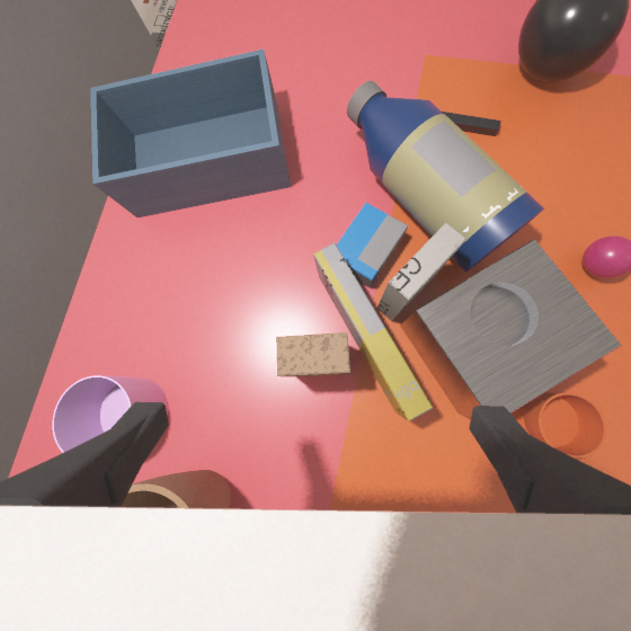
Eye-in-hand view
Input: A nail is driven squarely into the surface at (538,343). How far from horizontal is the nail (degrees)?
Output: 90°.
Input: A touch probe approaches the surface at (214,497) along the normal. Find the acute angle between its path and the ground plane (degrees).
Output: 10°.
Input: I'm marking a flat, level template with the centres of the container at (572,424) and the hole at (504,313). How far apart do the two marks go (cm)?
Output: 8.4 centimeters.
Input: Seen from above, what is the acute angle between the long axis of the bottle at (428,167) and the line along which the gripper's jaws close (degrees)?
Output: 52°.
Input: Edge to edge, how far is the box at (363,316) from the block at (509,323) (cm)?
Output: 2.0 centimeters.
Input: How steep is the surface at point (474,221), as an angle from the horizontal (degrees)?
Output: 38°.
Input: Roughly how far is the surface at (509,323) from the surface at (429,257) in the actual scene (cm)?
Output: 6.6 centimeters.
